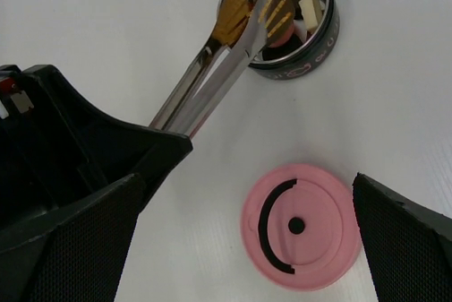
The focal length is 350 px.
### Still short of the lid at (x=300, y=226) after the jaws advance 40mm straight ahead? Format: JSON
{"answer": true}

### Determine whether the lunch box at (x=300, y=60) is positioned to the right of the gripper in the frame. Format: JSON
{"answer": true}

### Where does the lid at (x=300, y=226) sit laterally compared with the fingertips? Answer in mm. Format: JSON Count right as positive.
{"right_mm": 50}

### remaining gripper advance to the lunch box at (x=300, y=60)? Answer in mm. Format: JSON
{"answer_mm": 193}

